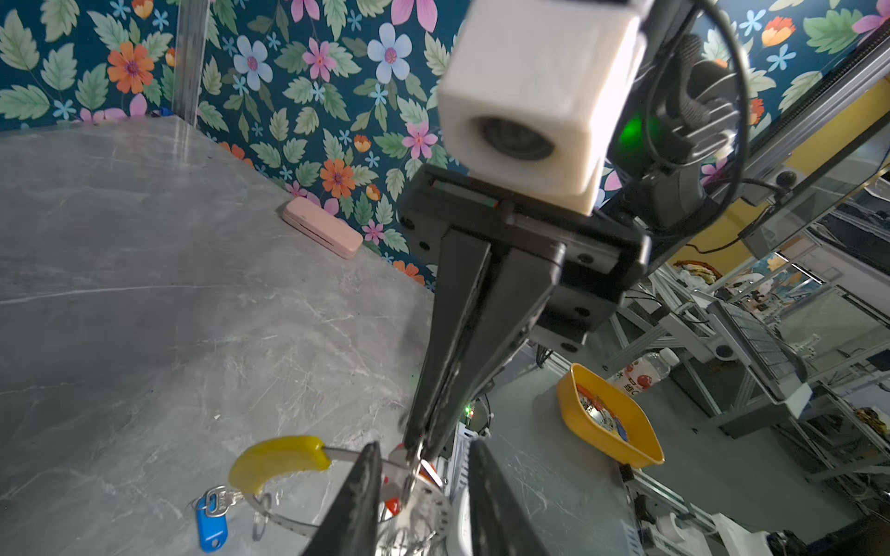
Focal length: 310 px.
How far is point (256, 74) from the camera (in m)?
0.666
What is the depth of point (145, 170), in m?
0.541
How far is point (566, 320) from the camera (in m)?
0.154
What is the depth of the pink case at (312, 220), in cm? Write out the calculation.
Real span ≈ 16.5 cm
Opposite edges: (287, 205), (358, 248)
Span in pixels = √((358 - 287)² + (248 - 205)²) = 83 px
Distance = focal length · real span / span in pixels = 310 · 16.5 / 83 = 61.6 cm
